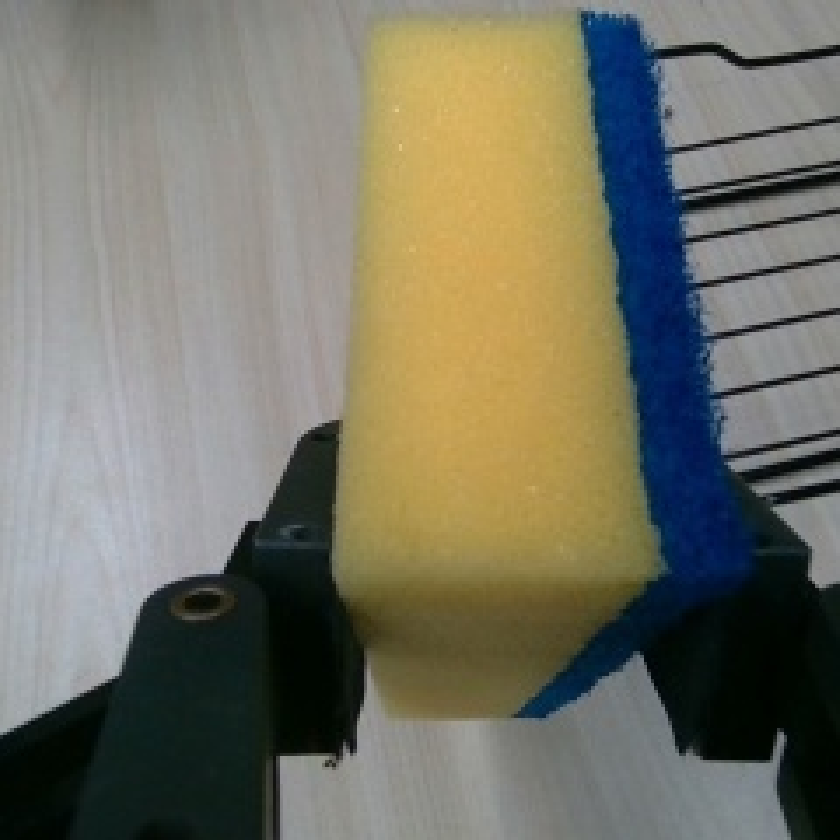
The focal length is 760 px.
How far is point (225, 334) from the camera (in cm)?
26.1
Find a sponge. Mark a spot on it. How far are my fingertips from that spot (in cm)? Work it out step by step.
Where the fingertips would meet: at (479, 464), depth ≈ 11.2 cm
Sponge: at (537, 516), depth ≈ 6.1 cm
Forward = object depth - fingertip depth = 6.1 - 11.2 = -5.1 cm
Right of the fingertips ≈ 0.1 cm
Down from the fingertips ≈ 0.1 cm
Distance = sqrt(forward^2 + right^2 + down^2) = sqrt((-5.1)^2 + 0.1^2 + 0.1^2) = 5.1 cm
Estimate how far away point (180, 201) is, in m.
0.287
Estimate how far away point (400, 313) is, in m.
0.068
